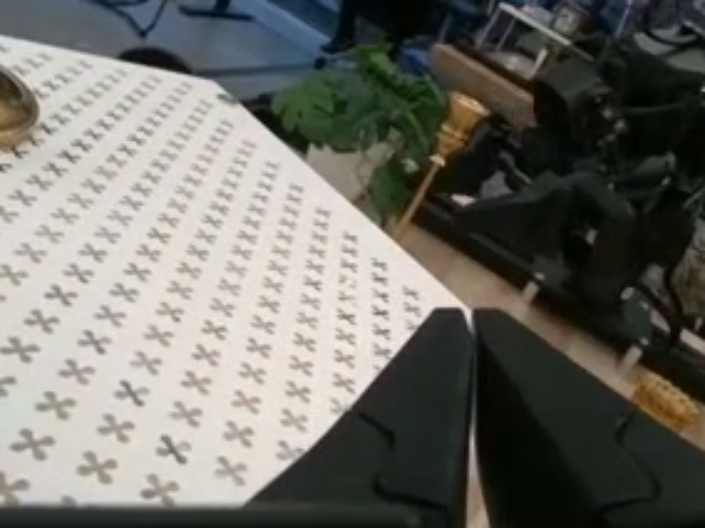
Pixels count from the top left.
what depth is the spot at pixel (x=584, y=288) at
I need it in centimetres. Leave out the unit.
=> 76.3
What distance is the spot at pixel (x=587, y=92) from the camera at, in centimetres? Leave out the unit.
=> 55.6
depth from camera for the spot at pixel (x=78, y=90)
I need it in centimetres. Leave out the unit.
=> 28.3
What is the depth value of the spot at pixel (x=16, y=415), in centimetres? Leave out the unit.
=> 15.1
